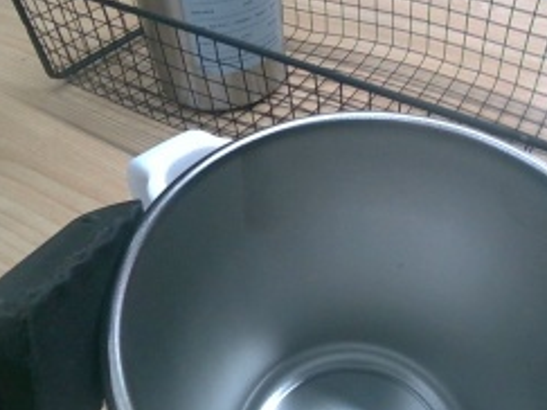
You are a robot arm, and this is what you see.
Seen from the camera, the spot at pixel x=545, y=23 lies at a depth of 375 mm.
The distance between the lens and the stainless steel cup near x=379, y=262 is 108 mm.
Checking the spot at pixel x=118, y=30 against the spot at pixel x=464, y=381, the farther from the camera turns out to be the spot at pixel x=118, y=30.
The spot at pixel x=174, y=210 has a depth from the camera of 84 mm.
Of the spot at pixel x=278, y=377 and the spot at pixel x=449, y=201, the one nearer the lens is the spot at pixel x=449, y=201.
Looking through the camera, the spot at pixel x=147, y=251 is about 79 mm away.
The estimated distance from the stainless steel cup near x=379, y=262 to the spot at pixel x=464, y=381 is 32 mm.
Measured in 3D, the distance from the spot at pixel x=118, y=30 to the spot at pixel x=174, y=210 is 380 mm.
